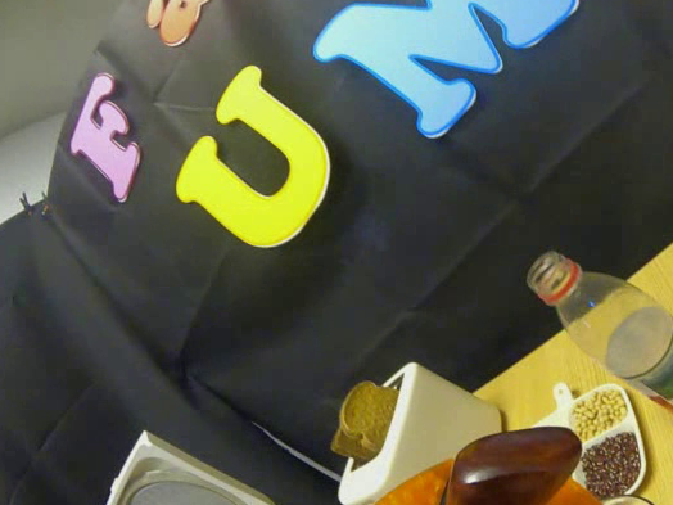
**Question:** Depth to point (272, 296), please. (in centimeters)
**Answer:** 83.4 cm

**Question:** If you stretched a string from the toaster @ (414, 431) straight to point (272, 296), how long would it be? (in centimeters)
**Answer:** 50.0 cm

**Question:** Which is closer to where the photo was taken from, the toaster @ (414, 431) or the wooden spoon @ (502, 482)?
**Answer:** the wooden spoon

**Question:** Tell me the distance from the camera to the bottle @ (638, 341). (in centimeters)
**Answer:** 19.9 cm

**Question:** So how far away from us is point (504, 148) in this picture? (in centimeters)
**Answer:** 54.2 cm

